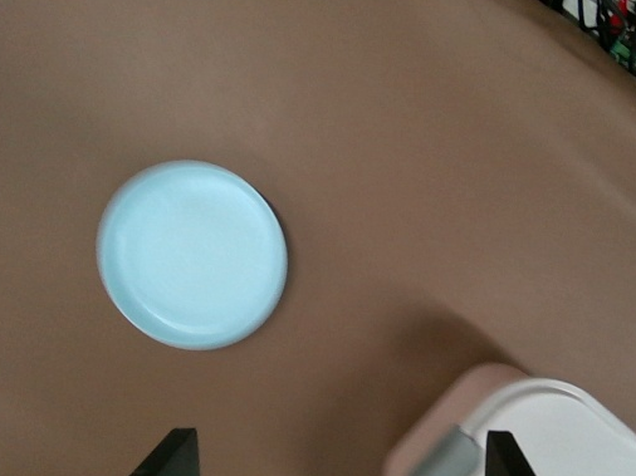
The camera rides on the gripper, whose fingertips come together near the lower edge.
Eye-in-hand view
The gap between the jaw tips and the blue plate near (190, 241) is about 0.390 m.
